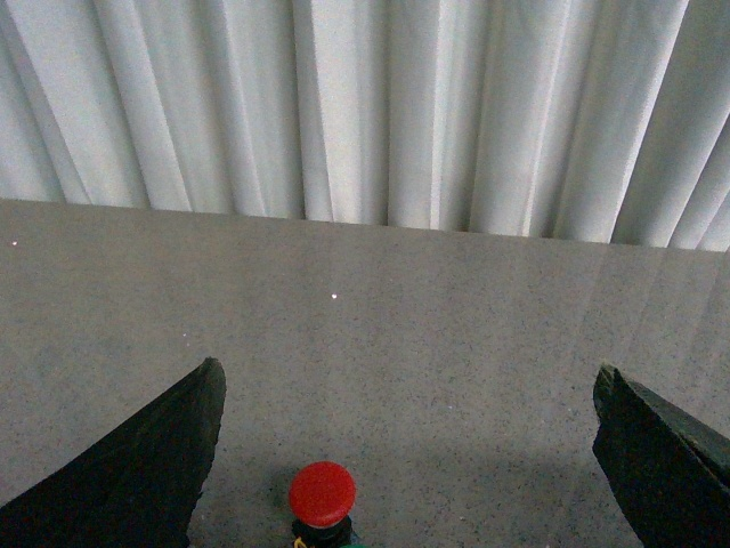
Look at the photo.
left or right from the fingertips to the round red cap at 321,494: left
fingers to the round red cap at 321,494 forward along the approach axis: 8 centimetres
